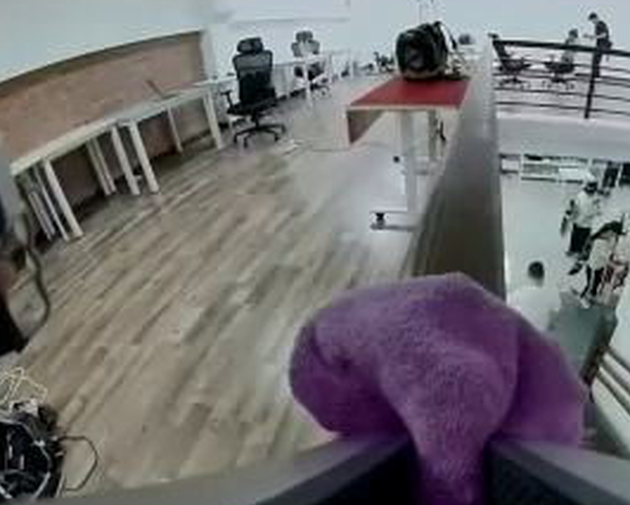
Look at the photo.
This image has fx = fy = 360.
1. Pixel 235,24: less than 30 feet from camera?
yes
2. Range to pixel 256,297? Answer in feet. Leave out the unit.
6.4
3. Determine the additional camera distance of pixel 446,43 over pixel 287,354. Answer in feet. Leave out the unit.
2.6
